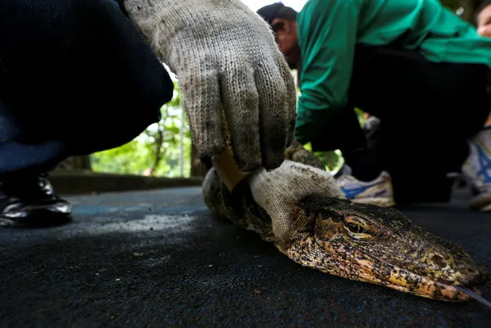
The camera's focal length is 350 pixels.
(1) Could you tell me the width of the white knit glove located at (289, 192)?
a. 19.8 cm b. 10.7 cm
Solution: b
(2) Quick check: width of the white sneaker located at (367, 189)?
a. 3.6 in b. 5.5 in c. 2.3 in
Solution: a
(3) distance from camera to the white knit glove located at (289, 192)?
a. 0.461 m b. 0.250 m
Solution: a
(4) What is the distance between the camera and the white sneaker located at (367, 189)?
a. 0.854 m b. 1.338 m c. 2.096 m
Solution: a
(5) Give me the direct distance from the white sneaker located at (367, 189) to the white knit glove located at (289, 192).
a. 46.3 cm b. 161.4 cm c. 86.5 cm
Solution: a
